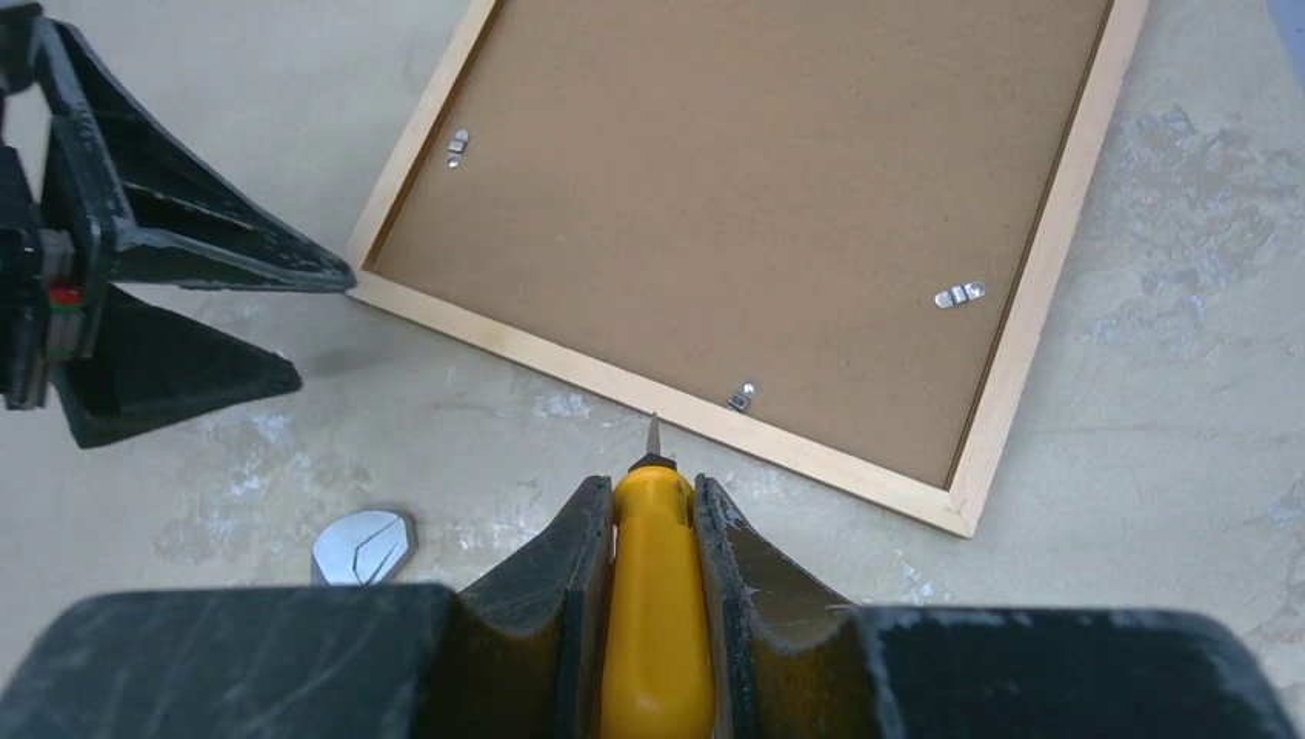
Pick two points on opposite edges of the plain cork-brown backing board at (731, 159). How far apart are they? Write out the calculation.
Actual size: about 33.6 cm
Edge pixels: (441, 63), (1059, 269)
Apparent size = sqrt((1059 - 441)^2 + (269 - 63)^2) = 651 px
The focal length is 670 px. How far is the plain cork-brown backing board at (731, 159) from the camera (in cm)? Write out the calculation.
Distance from the camera = focal length * actual size / apparent size = 670 * 33.6 / 651 = 34.6 cm
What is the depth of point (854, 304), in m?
0.313
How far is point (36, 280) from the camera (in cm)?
19.5
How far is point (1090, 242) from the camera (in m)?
0.309
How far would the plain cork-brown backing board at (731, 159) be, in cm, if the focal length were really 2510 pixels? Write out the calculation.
Distance from the camera = focal length * actual size / apparent size = 2510 * 33.6 / 651 = 129.5 cm
